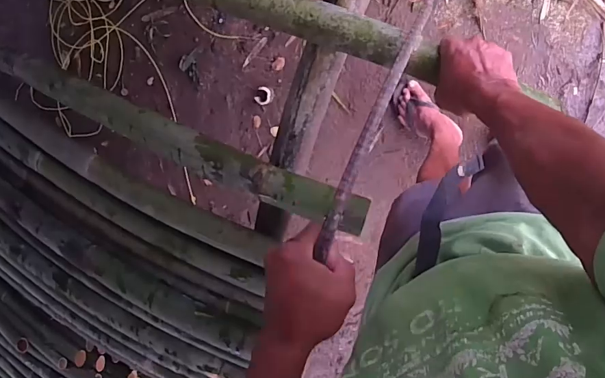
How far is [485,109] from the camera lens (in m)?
0.386

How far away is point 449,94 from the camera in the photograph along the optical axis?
1.457 ft

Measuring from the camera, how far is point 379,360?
0.301 meters

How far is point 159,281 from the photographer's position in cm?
76.7

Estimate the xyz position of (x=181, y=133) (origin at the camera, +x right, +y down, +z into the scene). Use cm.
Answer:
(-19.7, -8.2, 65.0)

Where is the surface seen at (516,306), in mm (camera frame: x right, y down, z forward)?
(133, 80, 242)

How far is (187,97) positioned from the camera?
1319mm

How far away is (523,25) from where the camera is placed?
3.140 feet

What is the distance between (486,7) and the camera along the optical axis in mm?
965

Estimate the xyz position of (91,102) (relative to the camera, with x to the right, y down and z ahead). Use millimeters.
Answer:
(-381, -132, 661)

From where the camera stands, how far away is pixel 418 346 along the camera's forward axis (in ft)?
0.923

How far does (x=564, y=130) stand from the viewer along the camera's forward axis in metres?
0.276
